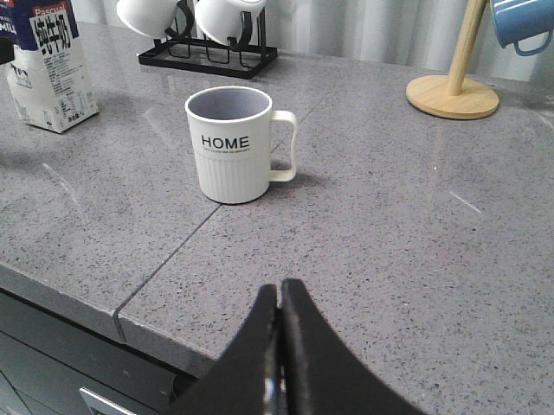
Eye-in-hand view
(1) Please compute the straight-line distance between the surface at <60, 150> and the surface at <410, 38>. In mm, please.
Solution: around 599 mm
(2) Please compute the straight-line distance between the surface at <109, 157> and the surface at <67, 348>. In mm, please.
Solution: around 218 mm
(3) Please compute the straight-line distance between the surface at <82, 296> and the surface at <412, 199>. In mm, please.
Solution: around 320 mm
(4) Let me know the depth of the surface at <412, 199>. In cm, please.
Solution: around 44.0 cm
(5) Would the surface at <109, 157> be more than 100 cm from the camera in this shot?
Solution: no
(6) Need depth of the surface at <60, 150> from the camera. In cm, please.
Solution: around 52.6 cm
